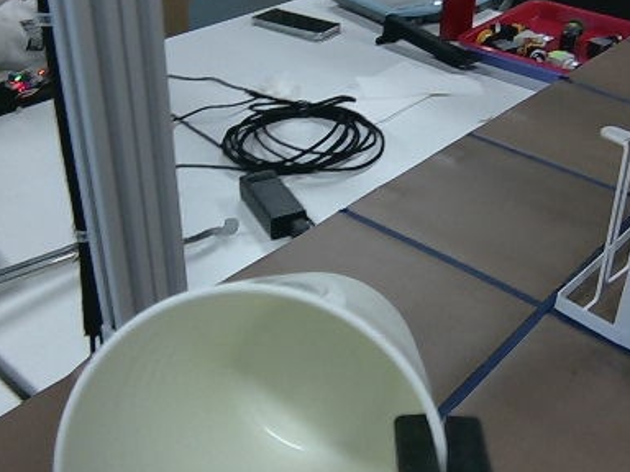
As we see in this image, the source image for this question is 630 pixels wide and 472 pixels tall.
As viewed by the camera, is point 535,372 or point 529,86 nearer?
point 535,372

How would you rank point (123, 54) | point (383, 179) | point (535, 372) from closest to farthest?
point (123, 54) → point (535, 372) → point (383, 179)

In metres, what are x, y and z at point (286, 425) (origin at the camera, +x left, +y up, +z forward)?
(0.008, -0.055, 0.225)

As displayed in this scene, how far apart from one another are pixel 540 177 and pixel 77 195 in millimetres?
522

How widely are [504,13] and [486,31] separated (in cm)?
11.8

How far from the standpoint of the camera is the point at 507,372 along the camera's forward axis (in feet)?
1.976

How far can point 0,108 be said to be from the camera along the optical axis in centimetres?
114.4

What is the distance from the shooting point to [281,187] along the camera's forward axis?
0.924 meters

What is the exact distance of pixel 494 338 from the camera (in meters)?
0.635

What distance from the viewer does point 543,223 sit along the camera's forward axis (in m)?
0.776

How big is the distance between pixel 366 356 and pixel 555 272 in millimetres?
538

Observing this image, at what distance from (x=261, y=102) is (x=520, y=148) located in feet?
1.442

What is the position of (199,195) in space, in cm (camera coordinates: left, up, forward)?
(14.2, 5.0, 96.1)

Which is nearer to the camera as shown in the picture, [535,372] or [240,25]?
[535,372]

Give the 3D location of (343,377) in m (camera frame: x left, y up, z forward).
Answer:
(-0.008, -0.040, 0.220)

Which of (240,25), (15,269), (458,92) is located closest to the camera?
(15,269)

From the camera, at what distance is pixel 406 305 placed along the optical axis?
670 millimetres

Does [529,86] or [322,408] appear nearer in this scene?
[322,408]

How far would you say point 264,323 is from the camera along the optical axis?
217mm

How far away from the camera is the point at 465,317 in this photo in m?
0.656

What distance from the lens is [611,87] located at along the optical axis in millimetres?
1064

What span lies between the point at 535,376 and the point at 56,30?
0.426m

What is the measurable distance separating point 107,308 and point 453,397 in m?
0.269
